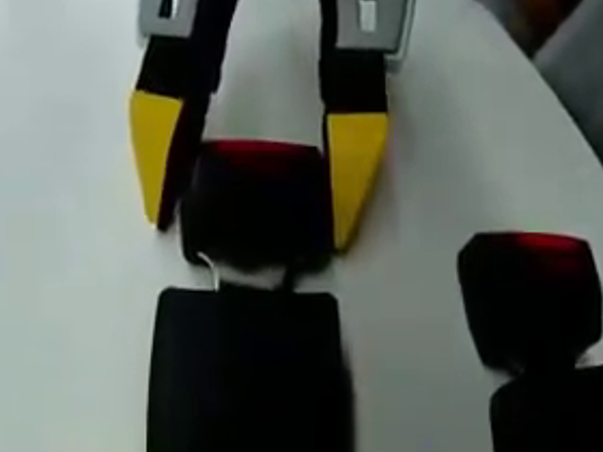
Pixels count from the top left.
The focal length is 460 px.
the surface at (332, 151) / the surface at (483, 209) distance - 8.3 centimeters
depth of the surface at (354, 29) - 14.6 centimeters
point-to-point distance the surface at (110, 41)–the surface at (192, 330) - 21.3 centimeters
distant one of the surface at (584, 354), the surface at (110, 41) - The surface at (110, 41)
